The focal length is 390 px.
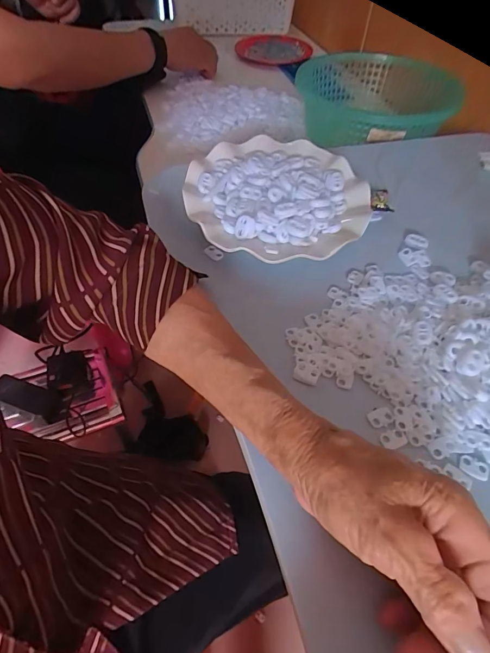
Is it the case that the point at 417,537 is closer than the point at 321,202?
Yes

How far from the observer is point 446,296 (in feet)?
1.082

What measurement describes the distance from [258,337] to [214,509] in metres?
0.209

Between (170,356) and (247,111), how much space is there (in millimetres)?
485

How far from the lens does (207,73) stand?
2.498 ft

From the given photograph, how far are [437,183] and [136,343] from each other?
0.383 meters

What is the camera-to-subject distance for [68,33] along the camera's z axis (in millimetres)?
498

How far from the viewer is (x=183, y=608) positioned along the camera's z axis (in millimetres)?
357

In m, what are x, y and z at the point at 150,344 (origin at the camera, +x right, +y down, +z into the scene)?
(-0.066, 0.012, 0.270)

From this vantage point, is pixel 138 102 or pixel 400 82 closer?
pixel 400 82

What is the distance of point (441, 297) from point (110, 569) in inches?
14.29

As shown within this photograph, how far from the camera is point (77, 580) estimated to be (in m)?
0.308

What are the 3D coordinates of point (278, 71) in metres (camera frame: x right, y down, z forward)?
(0.066, -0.500, 0.759)

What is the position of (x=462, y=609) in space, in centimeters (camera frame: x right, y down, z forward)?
(8.7, 11.3, 15.5)

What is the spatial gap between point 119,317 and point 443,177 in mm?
399

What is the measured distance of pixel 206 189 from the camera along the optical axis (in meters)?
0.380

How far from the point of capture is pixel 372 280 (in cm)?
34.4

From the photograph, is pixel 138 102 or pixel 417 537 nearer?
pixel 417 537

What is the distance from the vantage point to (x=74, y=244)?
10.12 inches

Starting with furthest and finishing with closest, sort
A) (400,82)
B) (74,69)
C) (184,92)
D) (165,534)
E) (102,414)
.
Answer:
(102,414)
(184,92)
(400,82)
(74,69)
(165,534)

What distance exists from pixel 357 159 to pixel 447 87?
22.4 centimetres

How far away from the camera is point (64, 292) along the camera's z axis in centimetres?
25.3

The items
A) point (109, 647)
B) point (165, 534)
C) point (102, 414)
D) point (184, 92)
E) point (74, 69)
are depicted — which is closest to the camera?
point (109, 647)
